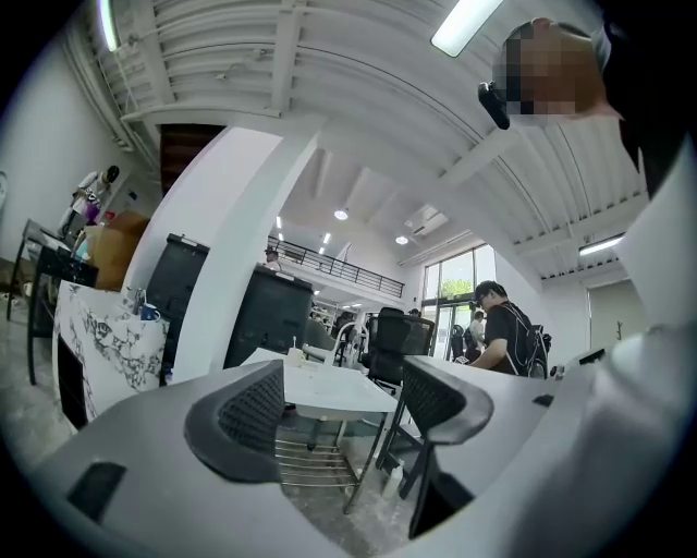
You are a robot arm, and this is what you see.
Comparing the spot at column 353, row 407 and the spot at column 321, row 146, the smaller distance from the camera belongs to the spot at column 353, row 407.
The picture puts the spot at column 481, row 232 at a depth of 1.83 metres.
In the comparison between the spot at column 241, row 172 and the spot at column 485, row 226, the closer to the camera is the spot at column 241, row 172.
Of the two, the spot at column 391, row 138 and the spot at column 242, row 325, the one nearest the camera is the spot at column 242, row 325.
